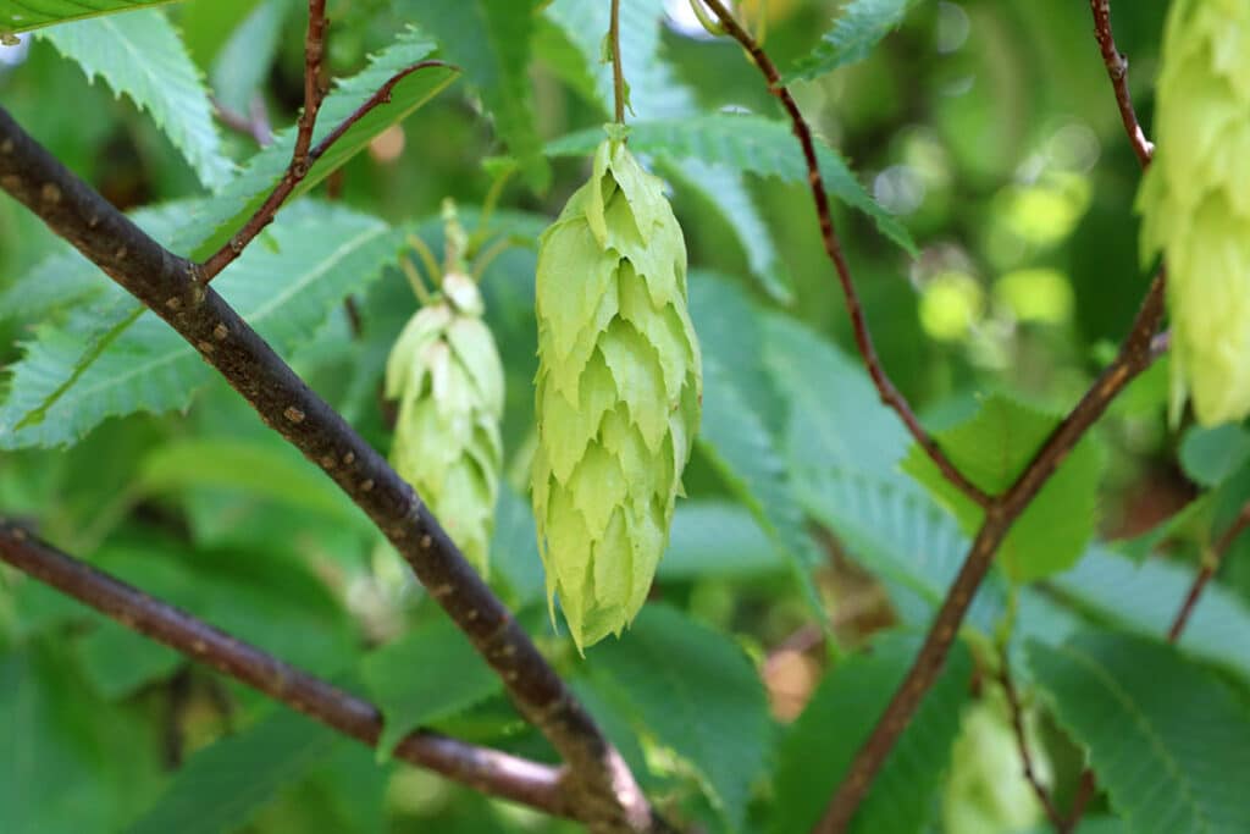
Input: How far off is the green leaf blade at (x=150, y=82) from the background leaf at (x=997, y=471)? I need it in mm.
Output: Looks like 145 mm.
Input: How long is the hop-like seed cone at (x=612, y=392) please? I need it in mm.
Output: I make the hop-like seed cone at (x=612, y=392) about 59 mm.
Input: How wide does the hand have to open to take the background leaf at (x=997, y=471)? I need it in mm.
Output: Just about 30 mm.
Input: the hop-like seed cone at (x=612, y=392) how wide
I need it in mm.
Output: Probably around 19 mm.
